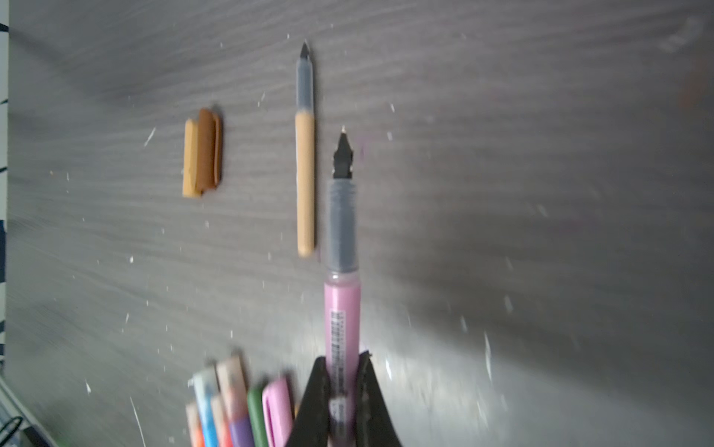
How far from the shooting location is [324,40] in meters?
0.156

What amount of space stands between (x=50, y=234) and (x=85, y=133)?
0.162 metres

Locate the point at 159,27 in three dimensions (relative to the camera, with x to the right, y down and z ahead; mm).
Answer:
(-170, -173, 232)

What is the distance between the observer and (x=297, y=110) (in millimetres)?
155

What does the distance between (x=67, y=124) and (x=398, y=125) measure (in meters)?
0.433

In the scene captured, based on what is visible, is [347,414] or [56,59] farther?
[56,59]

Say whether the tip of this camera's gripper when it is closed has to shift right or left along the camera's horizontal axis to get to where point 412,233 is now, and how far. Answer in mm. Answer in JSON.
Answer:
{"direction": "right", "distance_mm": 38}

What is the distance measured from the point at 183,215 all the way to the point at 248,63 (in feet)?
0.421

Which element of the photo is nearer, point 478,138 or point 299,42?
point 478,138

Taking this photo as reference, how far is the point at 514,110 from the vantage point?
0.372 feet

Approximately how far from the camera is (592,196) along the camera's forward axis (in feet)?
0.334

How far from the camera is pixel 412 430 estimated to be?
133 millimetres

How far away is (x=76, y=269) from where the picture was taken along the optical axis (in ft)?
1.024

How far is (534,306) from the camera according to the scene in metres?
0.110

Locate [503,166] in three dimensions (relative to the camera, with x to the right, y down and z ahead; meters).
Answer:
(0.074, -0.025, 0.115)

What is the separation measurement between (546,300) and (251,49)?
0.749 feet

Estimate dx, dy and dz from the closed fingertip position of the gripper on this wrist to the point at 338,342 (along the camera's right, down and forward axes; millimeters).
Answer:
(0, -16, -16)

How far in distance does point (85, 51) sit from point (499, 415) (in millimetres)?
506

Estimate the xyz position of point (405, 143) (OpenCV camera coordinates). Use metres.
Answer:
(0.034, -0.041, 0.135)

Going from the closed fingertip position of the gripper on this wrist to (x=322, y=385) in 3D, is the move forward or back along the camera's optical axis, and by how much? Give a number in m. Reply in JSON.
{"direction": "back", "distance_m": 0.021}

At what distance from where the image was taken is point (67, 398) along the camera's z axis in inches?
12.89

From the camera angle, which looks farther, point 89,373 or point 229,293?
point 89,373

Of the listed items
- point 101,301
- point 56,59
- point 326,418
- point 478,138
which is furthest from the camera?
point 56,59

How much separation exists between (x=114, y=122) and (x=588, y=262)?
0.402m

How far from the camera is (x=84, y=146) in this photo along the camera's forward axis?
0.986 ft

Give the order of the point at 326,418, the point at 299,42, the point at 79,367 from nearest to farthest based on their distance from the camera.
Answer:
the point at 326,418, the point at 299,42, the point at 79,367

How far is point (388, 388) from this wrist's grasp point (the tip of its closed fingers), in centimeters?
6.2
